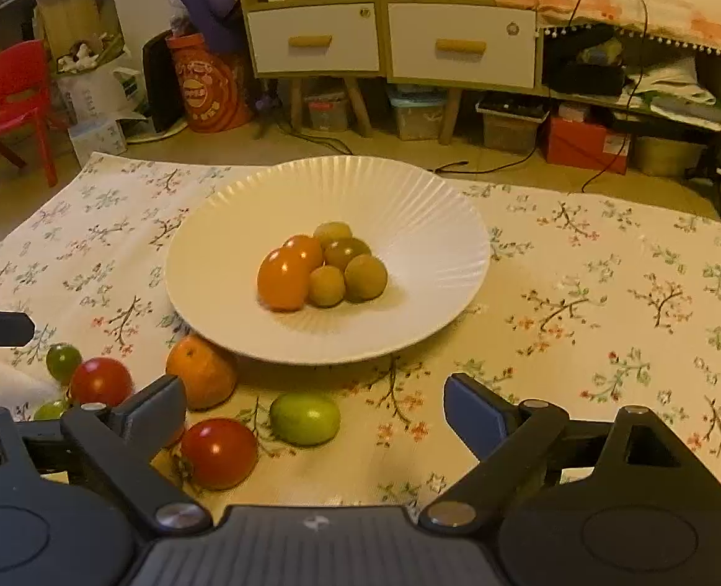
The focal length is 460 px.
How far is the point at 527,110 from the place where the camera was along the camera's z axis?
105.1 cm

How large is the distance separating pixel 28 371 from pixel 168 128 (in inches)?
53.88

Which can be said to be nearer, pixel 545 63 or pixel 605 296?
pixel 605 296

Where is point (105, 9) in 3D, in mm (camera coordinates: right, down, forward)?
(-1039, -1183, 1439)

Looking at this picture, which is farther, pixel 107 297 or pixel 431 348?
pixel 107 297

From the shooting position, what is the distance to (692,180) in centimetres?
100.3

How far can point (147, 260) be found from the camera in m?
0.36

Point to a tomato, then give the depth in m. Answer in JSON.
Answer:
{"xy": [219, 452], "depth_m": 0.200}

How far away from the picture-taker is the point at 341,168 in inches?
14.39

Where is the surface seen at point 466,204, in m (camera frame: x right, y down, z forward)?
(0.075, -0.061, 0.313)

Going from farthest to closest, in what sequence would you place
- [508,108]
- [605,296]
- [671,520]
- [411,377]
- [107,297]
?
[508,108] > [107,297] > [605,296] > [411,377] > [671,520]

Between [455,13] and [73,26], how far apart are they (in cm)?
146.5

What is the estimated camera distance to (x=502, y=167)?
1.10 metres

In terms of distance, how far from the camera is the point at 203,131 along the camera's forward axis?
1399 millimetres

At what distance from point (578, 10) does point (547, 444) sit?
3.605ft

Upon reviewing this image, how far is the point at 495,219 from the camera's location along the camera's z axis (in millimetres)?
363

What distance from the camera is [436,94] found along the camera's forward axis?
45.34 inches

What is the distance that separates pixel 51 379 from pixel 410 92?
1153 mm

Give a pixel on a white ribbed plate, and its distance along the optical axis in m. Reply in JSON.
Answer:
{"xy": [411, 223], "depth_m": 0.331}

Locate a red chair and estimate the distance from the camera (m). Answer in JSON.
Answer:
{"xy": [14, 99], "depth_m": 1.244}

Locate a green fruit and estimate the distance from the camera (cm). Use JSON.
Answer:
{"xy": [305, 417], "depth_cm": 21.9}
